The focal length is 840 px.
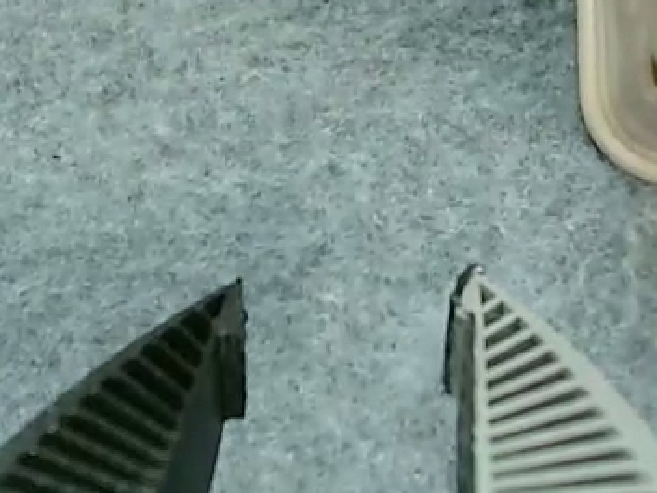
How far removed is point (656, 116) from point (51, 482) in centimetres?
11.4

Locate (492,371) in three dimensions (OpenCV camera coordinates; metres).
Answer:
(0.020, 0.015, 0.107)

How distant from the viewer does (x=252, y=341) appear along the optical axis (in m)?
0.175

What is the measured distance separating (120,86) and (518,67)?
8.7 cm

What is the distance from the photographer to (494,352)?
4.33 inches

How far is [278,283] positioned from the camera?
0.176 m

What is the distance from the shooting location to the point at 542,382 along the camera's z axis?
104 mm

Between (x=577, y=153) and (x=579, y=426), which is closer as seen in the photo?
(x=579, y=426)

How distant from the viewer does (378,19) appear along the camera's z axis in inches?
7.13

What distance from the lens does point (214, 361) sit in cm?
12.0

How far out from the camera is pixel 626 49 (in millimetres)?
150

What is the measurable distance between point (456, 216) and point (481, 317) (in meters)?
0.060

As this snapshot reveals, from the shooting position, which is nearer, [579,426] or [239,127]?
[579,426]

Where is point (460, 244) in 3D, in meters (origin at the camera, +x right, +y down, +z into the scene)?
(0.027, 0.000, 0.174)

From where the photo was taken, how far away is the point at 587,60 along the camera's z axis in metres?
0.169

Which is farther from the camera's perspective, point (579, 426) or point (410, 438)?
point (410, 438)

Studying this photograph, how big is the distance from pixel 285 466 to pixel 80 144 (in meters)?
0.081

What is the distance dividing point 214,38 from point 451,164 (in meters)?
0.059

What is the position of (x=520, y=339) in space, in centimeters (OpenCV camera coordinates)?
(2.5, 1.2, 11.3)

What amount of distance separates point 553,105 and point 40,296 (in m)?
0.116

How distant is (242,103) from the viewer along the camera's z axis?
0.181m
